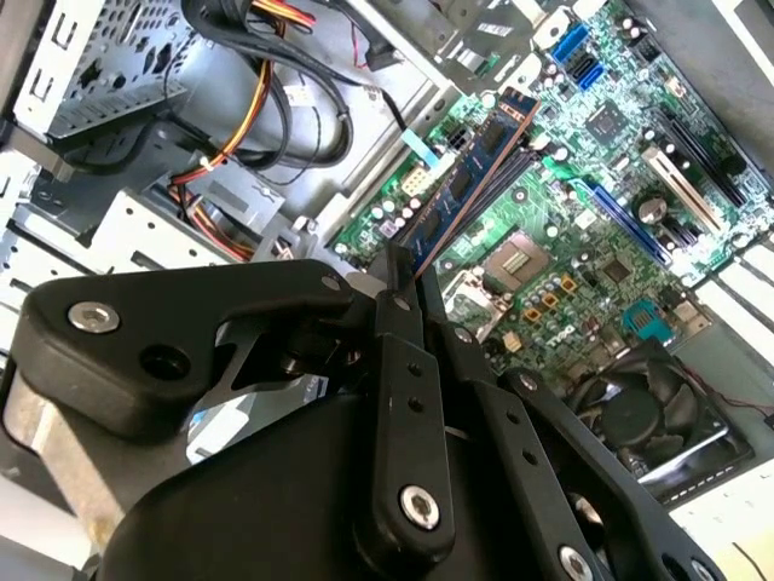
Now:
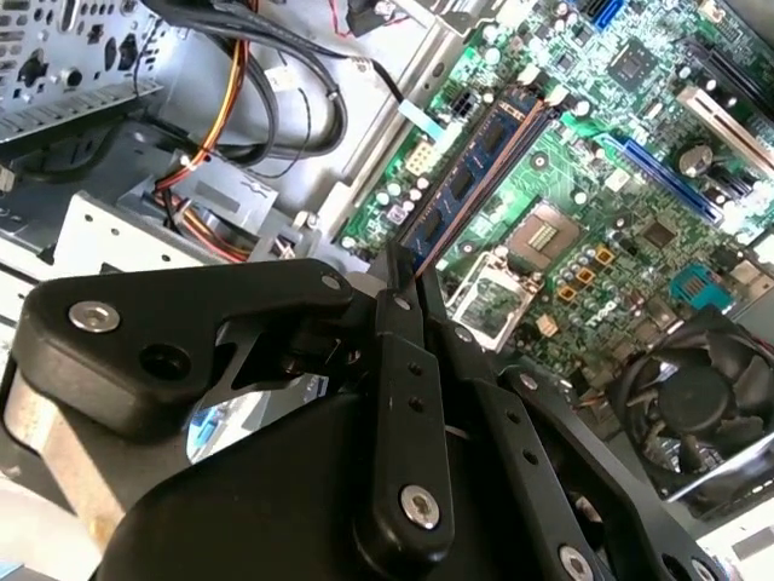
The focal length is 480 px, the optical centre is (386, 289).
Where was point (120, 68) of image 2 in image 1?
[154, 71]
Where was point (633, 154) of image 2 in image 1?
[600, 198]
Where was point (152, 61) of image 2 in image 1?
[180, 65]
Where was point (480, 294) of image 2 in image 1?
[455, 308]
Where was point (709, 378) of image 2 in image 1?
[645, 400]
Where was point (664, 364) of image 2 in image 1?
[610, 386]
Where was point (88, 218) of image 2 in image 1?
[129, 211]
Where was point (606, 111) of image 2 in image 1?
[581, 159]
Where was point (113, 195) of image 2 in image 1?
[139, 188]
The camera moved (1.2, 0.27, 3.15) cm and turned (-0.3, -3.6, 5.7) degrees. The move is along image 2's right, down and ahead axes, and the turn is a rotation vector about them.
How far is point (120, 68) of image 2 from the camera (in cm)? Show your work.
In image 1: (154, 71)
Lens distortion: small
With the camera's turn undone = (154, 71) rotated by (0.3, 3.6, -5.7) degrees = (170, 96)
Disparity in x = 170 - 120 = 50 px
Pixels from centre = 170 - 386 = -216 px
Depth = (focal length · move right - pixels from centre · move ahead) / disparity = (480 · 1.2 - (-216) · 3.15) / 50 = (576 - (-680.4)) / 50 = 1256.4 / 50 = 25.1 cm
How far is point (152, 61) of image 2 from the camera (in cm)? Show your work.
In image 1: (180, 65)
Lens distortion: small
With the camera's turn undone = (180, 65) rotated by (0.3, 3.6, -5.7) degrees = (194, 87)
Disparity in x = 194 - 152 = 42 px
Pixels from centre = 194 - 386 = -192 px
Depth = (focal length · move right - pixels from centre · move ahead) / disparity = (480 · 1.2 - (-192) · 3.15) / 42 = (576 - (-604.8)) / 42 = 1180.8 / 42 = 28.1 cm
